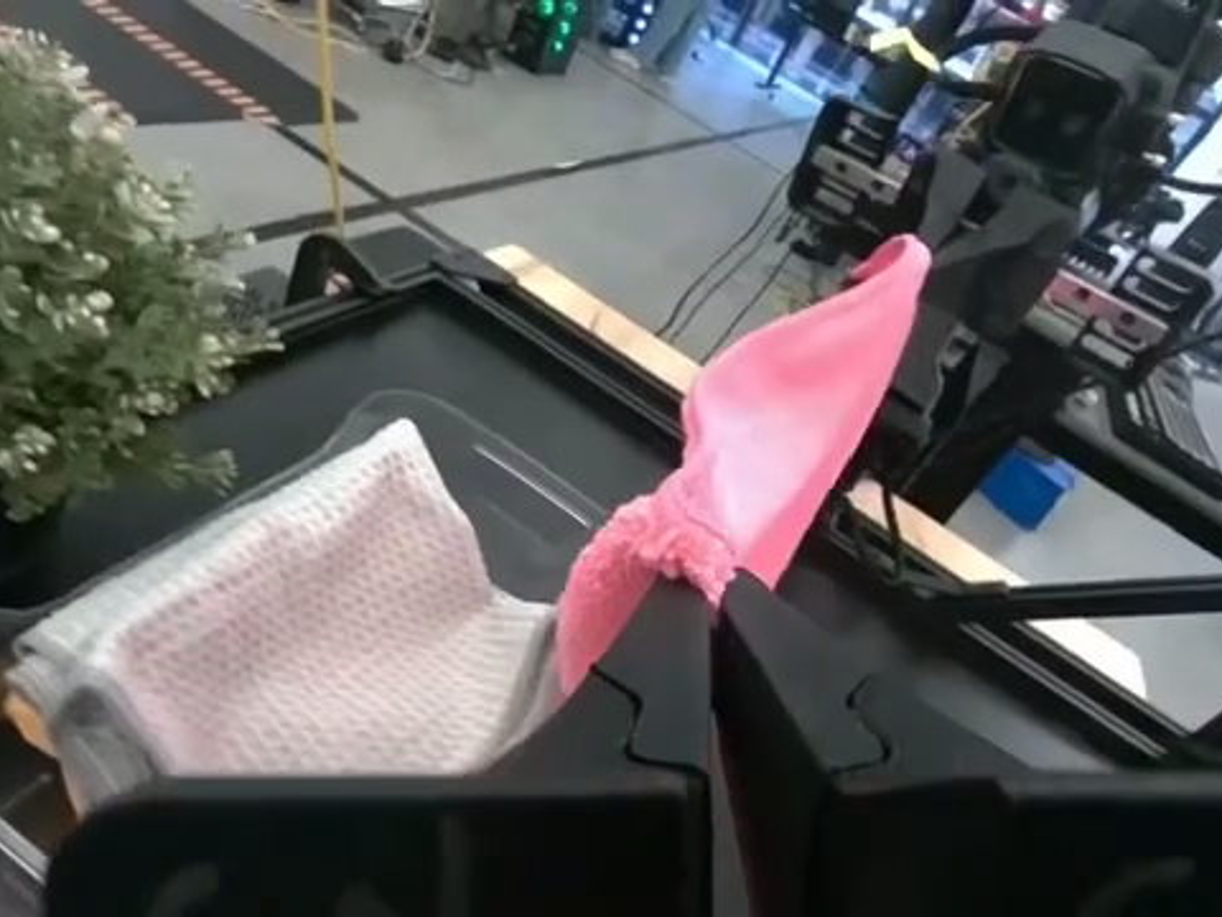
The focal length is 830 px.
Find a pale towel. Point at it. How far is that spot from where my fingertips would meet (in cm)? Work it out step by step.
Where the fingertips would meet: at (709, 611), depth ≈ 11.0 cm
Pale towel: at (309, 648), depth ≈ 34.6 cm
Ahead = object depth - fingertip depth = 34.6 - 11.0 = 23.6 cm
Right of the fingertips ≈ -14.6 cm
Down from the fingertips ≈ 5.7 cm
Distance = sqrt(ahead^2 + right^2 + down^2) = sqrt(23.6^2 + (-14.6)^2 + 5.7^2) = 28.3 cm
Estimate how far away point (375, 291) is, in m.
0.65
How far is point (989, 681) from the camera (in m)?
0.62
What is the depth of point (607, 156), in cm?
426.4
